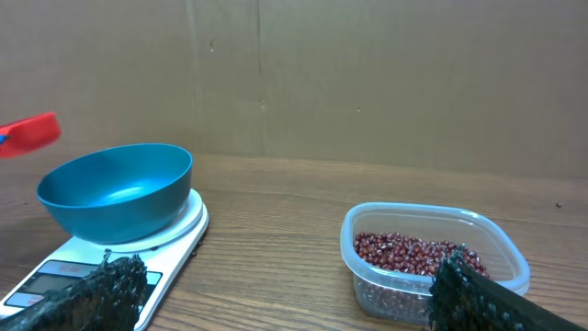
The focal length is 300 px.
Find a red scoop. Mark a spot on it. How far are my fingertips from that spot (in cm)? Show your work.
Where the fingertips would meet: pixel (290, 273), depth ≈ 9.5 cm
Red scoop: pixel (29, 133), depth ≈ 28.5 cm
Ahead = object depth − fingertip depth = 28.5 − 9.5 = 19.0 cm
Right of the fingertips ≈ -25.2 cm
Down from the fingertips ≈ -6.4 cm
Straight-line distance = √(ahead² + right² + down²) = √(19.0² + (-25.2)² + (-6.4)²) = 32.2 cm
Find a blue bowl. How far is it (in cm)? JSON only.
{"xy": [84, 196], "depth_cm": 38.5}
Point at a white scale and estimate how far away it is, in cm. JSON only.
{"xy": [163, 249], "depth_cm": 34.7}
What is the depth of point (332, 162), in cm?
62.3
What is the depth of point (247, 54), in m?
0.575
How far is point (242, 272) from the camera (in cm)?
34.7
